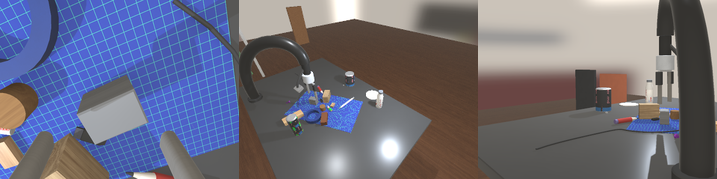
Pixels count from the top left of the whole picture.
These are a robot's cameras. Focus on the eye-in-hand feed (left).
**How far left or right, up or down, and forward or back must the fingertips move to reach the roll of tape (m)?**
0.061 m to the left, 0.056 m up, 0.051 m forward

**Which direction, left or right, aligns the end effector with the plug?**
Left

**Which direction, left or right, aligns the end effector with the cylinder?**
Left

